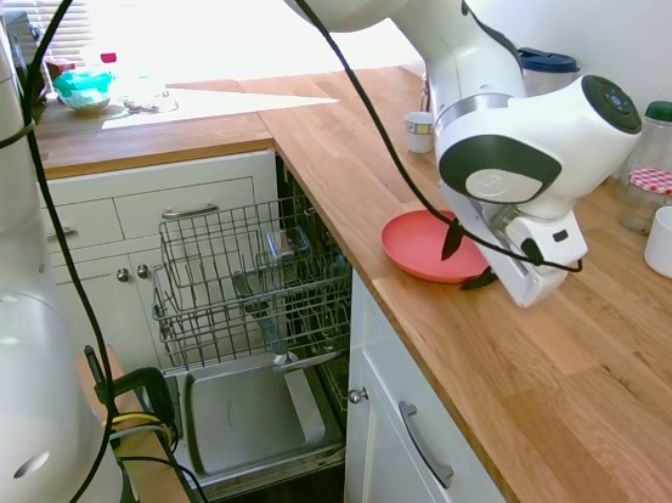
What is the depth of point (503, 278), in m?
0.583
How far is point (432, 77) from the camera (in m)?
0.491
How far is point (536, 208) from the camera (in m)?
0.487
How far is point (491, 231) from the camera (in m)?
0.579
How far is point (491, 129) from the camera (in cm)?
41.0
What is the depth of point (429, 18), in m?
0.428
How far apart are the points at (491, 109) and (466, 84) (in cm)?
4.5
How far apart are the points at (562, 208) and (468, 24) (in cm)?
20.8
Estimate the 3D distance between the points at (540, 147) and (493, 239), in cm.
18.6
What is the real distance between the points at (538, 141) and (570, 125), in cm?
2.8
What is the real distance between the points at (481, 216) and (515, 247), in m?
0.068
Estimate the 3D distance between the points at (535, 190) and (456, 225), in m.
0.214
